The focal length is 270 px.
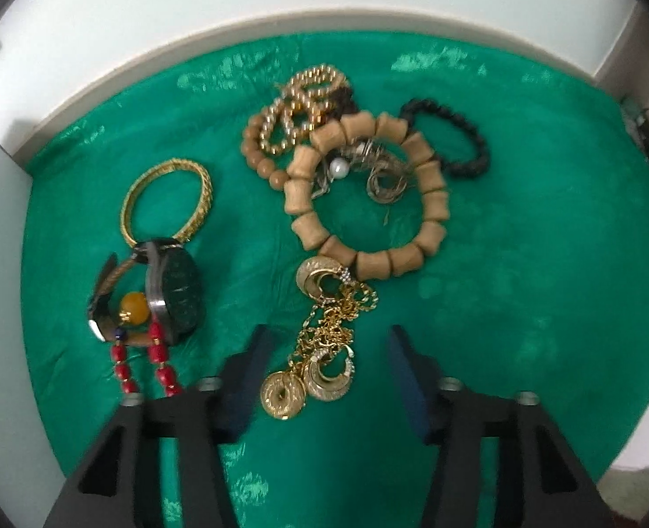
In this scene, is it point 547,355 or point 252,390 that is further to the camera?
point 547,355

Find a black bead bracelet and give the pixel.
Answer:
(454, 142)

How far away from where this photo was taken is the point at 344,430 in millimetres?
111

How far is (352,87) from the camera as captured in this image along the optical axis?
7.04 inches

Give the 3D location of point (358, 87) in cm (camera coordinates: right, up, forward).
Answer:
(2.6, 13.7, 17.9)

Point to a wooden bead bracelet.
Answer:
(365, 199)

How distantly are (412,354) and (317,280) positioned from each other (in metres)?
0.055

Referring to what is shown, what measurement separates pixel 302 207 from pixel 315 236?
15 mm

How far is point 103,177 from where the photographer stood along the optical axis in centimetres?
15.0

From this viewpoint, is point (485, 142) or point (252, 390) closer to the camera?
point (252, 390)

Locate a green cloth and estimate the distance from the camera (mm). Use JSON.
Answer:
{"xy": [528, 301], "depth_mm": 132}

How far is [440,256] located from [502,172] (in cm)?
9.6

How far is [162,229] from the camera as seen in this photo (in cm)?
13.8

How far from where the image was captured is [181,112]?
165 mm

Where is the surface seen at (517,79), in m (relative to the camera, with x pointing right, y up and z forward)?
(0.230, 0.220, 0.206)

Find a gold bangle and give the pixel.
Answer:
(167,203)

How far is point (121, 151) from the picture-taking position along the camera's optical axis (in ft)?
0.516

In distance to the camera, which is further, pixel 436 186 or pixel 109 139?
pixel 109 139

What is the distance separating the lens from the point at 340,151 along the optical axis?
14.5 centimetres

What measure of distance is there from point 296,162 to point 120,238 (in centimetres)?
12.0

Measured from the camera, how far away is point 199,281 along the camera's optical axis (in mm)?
124
